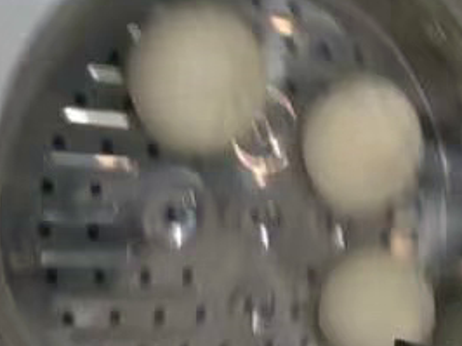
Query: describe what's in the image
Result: Blurry view of three pale, round bun-like items on a shiny perforated metal surface with a curved rim.
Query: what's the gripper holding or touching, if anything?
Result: I can't make out the gripper clearly in this view, so I can't tell if it's holding or touching anything.
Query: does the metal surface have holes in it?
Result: Yes, there are lots of small dark holes across it.
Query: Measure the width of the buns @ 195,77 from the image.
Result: 7.1 cm
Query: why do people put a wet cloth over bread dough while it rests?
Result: It keeps the surface from drying out and forming a skin.
